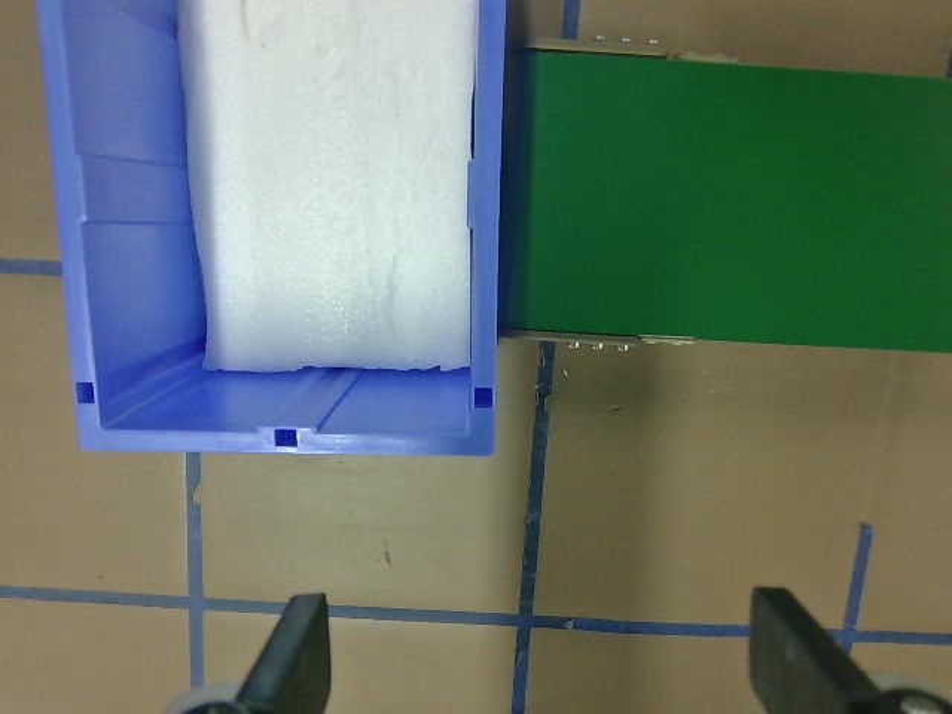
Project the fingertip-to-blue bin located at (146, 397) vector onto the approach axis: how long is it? Approx. 21.2 cm.
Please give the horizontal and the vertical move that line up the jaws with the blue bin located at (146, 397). 19.3 cm left / 1.3 cm up.
